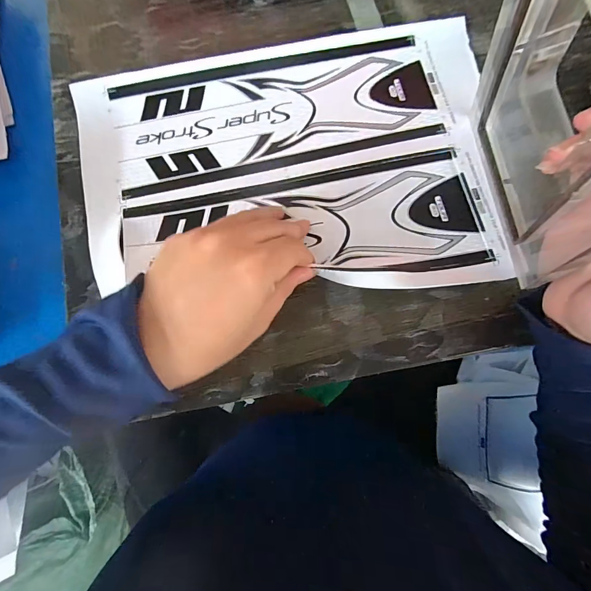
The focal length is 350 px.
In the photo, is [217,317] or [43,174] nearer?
[217,317]

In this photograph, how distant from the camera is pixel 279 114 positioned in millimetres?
298

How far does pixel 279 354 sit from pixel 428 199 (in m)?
0.170

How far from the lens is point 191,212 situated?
0.895 ft

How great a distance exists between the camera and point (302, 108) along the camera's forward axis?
29.9cm

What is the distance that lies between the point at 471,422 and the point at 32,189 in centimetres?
55.8

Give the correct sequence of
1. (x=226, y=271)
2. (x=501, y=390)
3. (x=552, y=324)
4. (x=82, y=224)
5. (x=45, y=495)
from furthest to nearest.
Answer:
1. (x=45, y=495)
2. (x=501, y=390)
3. (x=82, y=224)
4. (x=552, y=324)
5. (x=226, y=271)

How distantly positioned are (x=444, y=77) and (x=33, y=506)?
0.897 m

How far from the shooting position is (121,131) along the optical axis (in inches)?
11.31

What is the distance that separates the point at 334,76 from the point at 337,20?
6.6cm

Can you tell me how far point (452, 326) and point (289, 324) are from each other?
0.119 m

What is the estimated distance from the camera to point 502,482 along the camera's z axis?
424 millimetres

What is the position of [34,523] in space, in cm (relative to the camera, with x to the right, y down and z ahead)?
(-48.7, 42.5, 60.0)

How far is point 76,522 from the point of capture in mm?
571

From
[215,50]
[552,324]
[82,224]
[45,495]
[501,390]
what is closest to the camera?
[552,324]

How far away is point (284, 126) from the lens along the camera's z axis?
29.5cm

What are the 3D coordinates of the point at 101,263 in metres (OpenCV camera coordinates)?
(-0.149, -0.025, 0.253)

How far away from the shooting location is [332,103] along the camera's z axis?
0.994 feet

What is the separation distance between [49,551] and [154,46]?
0.803 metres

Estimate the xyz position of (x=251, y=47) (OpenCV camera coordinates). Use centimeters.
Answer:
(-4.1, -22.5, 31.6)

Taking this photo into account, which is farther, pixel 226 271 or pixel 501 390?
pixel 501 390

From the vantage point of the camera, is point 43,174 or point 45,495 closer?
point 43,174

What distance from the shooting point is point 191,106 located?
0.297 m
